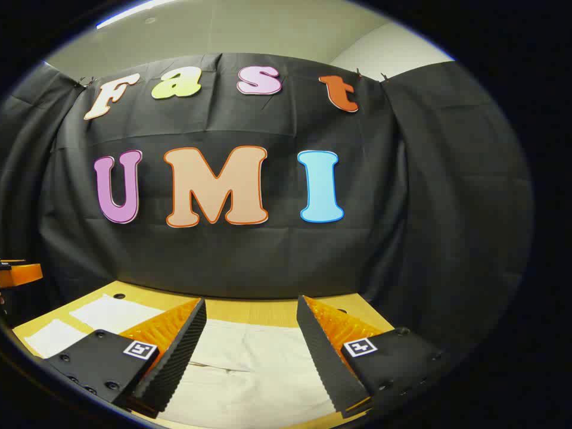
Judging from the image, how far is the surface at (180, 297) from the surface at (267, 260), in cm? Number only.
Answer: 35.9
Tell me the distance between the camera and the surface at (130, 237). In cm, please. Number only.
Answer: 48.7
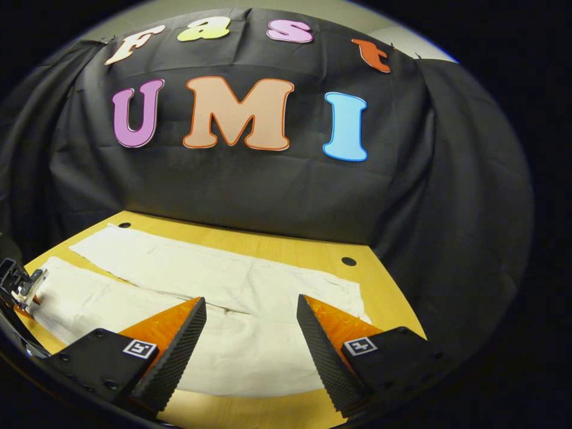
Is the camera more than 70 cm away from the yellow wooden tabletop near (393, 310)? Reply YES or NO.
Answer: NO.
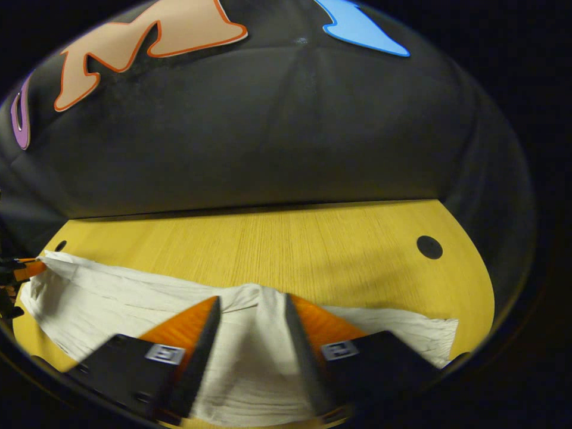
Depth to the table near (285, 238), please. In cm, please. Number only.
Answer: 28.2
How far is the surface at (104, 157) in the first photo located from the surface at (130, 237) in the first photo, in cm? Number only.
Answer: 35.3
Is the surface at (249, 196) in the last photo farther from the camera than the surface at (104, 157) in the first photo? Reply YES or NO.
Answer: NO.
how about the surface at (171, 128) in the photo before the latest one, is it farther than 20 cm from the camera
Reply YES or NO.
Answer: YES.
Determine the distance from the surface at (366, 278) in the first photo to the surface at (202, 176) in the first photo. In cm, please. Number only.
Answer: 75.5
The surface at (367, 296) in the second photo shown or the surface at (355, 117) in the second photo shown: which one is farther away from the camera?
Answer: surface at (355, 117) in the second photo shown
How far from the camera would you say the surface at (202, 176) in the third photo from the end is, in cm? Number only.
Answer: 51.4
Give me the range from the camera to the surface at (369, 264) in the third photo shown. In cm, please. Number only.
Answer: 23.8
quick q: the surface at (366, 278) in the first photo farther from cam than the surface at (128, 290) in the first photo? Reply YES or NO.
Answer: YES.
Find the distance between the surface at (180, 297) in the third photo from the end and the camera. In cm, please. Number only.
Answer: 55.1
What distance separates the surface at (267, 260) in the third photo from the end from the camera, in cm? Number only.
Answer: 60.5
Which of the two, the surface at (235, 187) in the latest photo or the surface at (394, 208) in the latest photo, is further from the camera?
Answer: surface at (394, 208) in the latest photo
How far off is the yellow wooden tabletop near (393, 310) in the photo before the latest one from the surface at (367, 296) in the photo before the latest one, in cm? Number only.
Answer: 9.1
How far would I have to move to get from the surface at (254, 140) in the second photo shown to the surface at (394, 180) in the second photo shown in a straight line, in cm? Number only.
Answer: 50.2
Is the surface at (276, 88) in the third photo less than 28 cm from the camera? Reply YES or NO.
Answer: YES.
